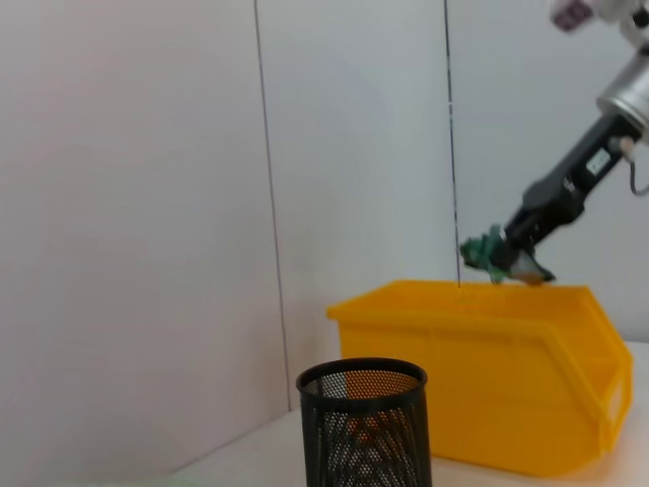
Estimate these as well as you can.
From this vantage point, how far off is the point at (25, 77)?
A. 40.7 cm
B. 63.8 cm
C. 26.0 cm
A.
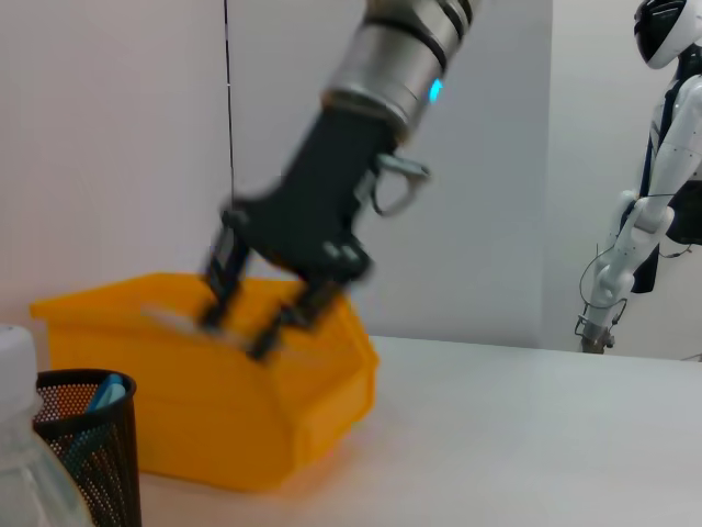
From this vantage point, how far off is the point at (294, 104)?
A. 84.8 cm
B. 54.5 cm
A.
